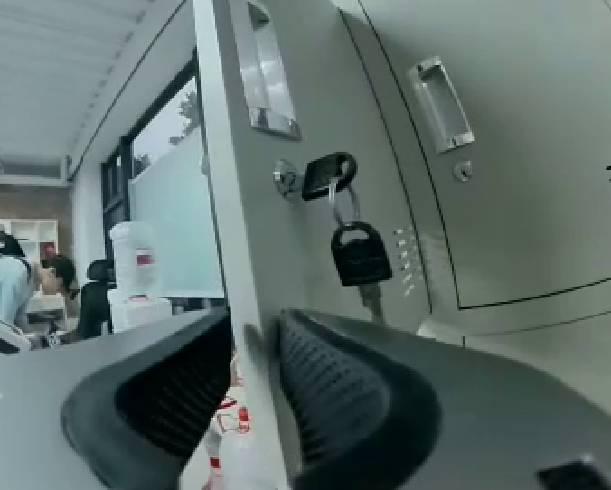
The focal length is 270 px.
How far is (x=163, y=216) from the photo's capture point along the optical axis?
2248 millimetres

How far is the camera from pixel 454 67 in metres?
0.231

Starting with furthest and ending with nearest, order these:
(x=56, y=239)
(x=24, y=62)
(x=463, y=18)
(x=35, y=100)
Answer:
(x=56, y=239), (x=35, y=100), (x=24, y=62), (x=463, y=18)

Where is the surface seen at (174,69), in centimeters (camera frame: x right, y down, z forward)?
(-109.1, -146.6, 180.8)

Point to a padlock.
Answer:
(358, 250)

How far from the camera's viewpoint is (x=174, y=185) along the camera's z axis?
209.2 cm

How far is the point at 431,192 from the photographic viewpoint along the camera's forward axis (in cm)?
27.7

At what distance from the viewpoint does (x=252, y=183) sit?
0.118 m

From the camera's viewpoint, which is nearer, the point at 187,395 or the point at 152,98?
the point at 187,395

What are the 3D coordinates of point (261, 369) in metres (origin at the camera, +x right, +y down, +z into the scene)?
(-0.018, 0.057, 0.124)

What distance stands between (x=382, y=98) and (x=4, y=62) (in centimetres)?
307.1

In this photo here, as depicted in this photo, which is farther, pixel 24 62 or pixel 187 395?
pixel 24 62

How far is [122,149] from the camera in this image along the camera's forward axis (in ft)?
9.009

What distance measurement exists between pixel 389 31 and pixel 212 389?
0.369 m

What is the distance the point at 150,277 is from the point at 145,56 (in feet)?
5.718

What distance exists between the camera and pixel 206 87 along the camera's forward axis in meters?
0.108

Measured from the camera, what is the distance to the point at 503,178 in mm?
233

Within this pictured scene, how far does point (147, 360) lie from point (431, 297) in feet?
0.947
